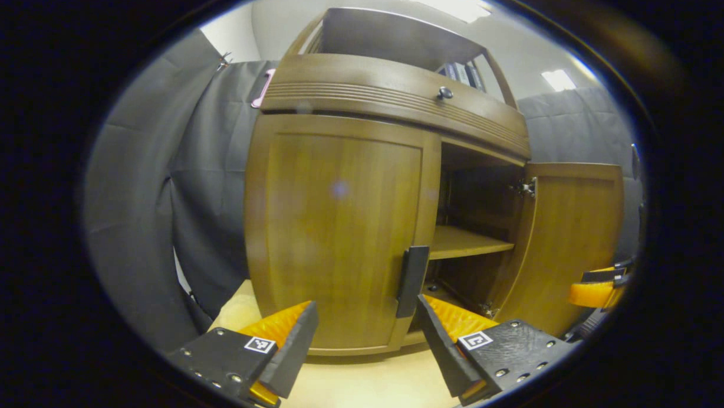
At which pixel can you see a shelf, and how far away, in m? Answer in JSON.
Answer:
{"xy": [463, 244], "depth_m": 0.393}

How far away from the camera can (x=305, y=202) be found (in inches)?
10.22

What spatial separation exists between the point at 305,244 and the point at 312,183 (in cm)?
10.2

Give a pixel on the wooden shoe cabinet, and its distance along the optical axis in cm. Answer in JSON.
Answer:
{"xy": [393, 95], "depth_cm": 27.0}

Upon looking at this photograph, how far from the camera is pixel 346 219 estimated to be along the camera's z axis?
0.27 meters

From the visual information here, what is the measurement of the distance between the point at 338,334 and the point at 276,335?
291 millimetres

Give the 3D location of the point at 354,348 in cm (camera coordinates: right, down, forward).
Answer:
(-1.7, 36.3, 30.3)

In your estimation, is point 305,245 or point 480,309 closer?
point 305,245

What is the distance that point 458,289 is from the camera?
587mm

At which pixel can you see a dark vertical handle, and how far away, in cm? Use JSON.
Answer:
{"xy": [412, 281], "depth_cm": 26.1}

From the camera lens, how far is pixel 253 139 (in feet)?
0.77

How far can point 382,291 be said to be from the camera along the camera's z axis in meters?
0.29

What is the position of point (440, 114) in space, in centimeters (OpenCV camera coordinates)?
(14.1, -18.5, 28.5)

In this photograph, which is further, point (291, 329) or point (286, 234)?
point (286, 234)

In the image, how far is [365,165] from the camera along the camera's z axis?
0.890 ft

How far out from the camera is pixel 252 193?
0.790 feet

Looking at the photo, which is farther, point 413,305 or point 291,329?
point 413,305

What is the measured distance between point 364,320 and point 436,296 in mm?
454

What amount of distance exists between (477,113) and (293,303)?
0.55m

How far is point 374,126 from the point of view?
0.882 ft
